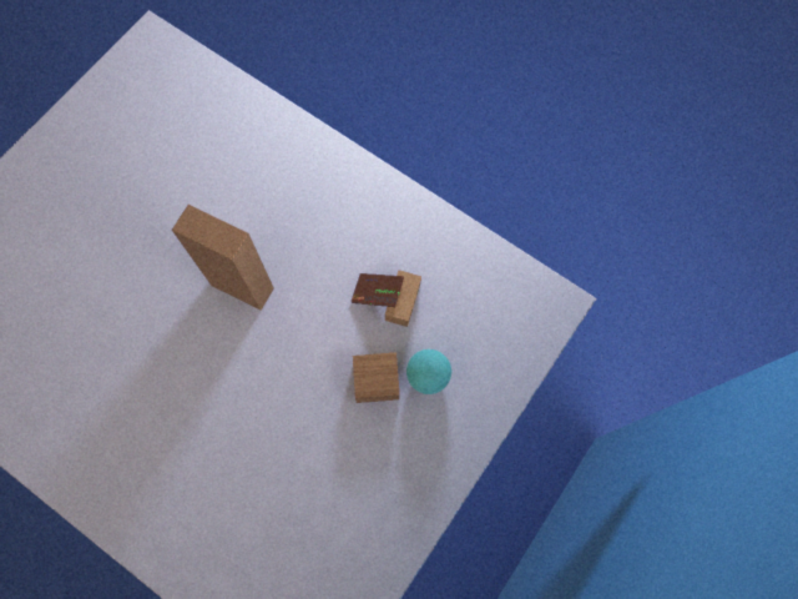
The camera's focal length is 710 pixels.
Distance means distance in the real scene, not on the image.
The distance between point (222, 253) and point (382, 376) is 295 mm.
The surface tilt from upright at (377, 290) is 59 degrees.
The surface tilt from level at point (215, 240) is 0 degrees.
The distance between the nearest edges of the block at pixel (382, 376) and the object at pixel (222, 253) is 166 mm.
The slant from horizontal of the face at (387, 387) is 0 degrees.
